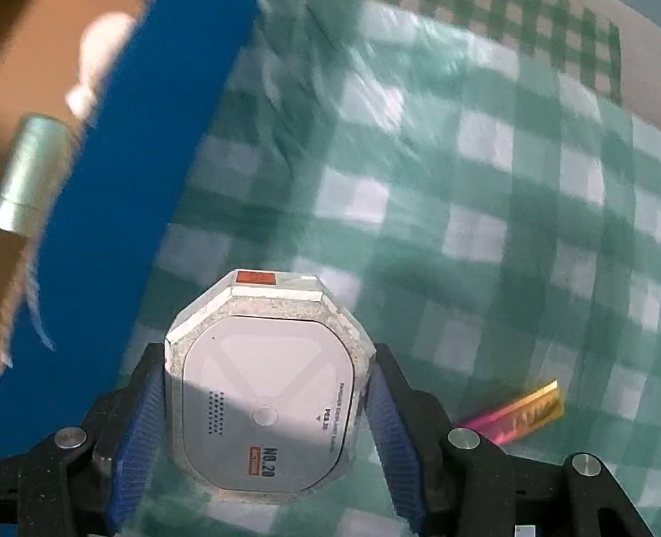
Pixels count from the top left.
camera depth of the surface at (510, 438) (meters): 0.206
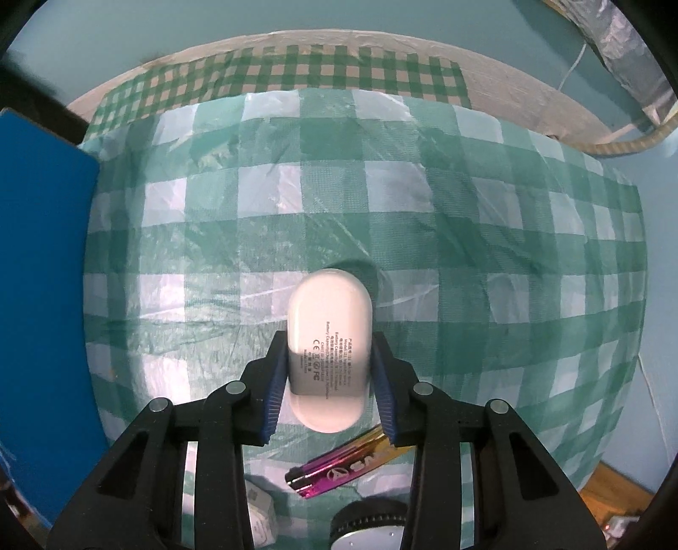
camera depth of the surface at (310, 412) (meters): 0.105
